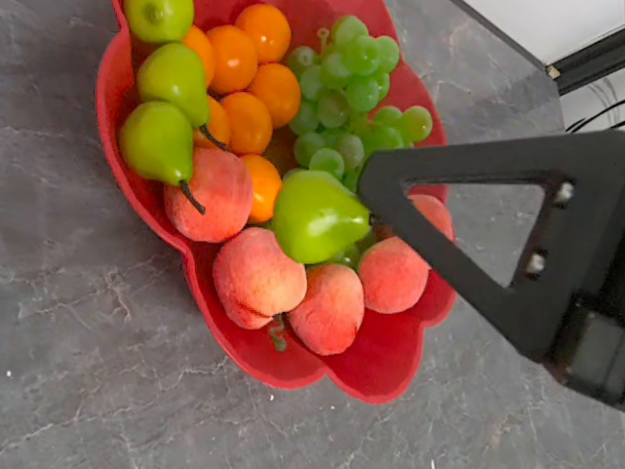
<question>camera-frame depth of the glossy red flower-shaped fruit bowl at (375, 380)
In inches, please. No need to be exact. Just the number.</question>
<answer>13</answer>
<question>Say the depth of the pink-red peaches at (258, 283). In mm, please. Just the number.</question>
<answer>289</answer>
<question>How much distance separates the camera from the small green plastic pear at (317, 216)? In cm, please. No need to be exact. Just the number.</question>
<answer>31</answer>
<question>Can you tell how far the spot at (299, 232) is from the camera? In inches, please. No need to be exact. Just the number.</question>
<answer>12</answer>
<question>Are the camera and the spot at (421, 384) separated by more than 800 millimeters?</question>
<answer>No.</answer>
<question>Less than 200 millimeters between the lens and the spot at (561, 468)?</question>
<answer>No.</answer>
